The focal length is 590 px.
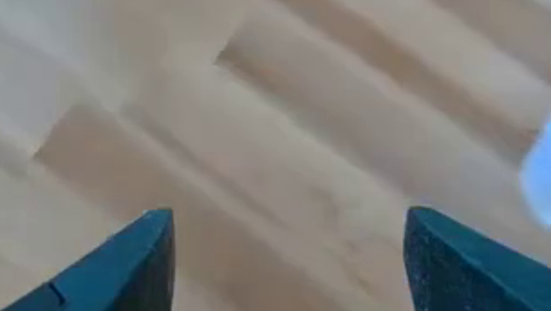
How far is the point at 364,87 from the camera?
29.2 cm

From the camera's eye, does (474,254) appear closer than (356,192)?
Yes

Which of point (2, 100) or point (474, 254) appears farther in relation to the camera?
point (2, 100)

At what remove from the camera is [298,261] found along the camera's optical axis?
28.4 cm

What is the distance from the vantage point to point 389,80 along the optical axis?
292mm

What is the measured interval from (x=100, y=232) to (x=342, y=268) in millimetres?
118

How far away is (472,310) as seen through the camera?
8.3 cm

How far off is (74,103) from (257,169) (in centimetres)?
9.7

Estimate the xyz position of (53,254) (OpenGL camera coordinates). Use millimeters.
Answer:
(-109, -48, -281)

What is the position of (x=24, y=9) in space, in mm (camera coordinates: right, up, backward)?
(-130, 75, -291)

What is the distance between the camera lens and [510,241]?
0.287 meters

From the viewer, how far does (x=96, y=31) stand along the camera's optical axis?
29.1 cm

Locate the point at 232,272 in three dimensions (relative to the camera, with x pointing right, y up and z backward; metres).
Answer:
(-0.021, -0.056, -0.283)

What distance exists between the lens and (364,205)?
0.287 meters

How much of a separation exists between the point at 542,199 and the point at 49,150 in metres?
0.239

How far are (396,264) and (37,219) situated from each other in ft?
0.577

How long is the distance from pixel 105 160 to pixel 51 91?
45 millimetres

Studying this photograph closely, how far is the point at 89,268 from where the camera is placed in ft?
0.255

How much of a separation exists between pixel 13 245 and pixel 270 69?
153mm

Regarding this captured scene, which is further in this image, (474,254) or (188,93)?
(188,93)

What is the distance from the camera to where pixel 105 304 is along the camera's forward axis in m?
0.068
